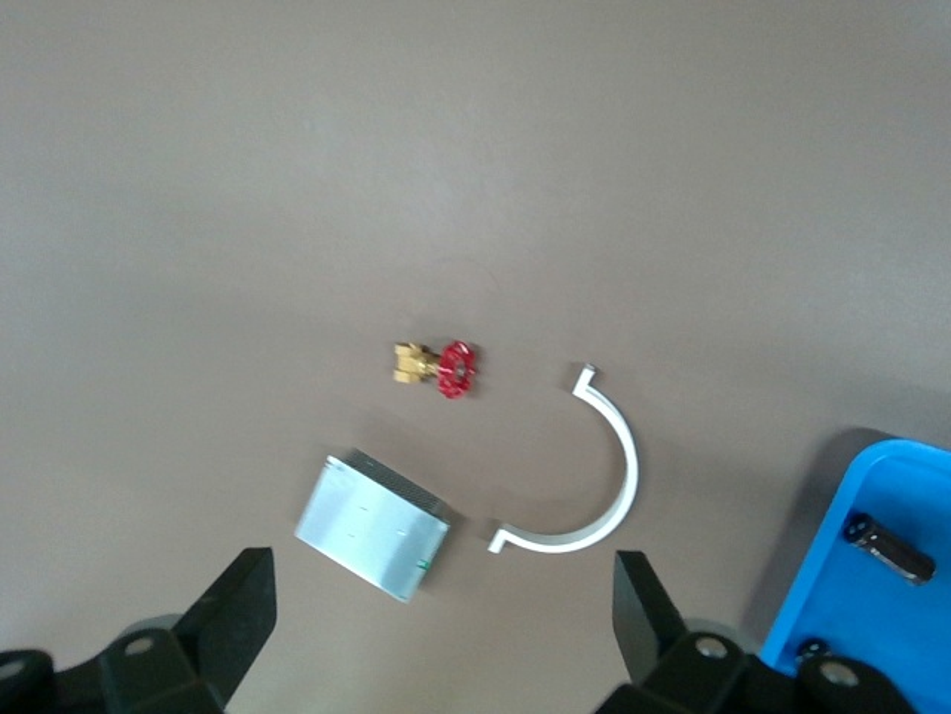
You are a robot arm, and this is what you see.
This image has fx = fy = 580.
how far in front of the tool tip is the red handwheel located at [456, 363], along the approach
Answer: 34.6 cm
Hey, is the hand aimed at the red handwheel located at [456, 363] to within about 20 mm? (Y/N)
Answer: N
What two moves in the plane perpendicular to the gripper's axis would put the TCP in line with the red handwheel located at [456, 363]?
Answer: left by 1.1 cm, then up by 3.2 cm
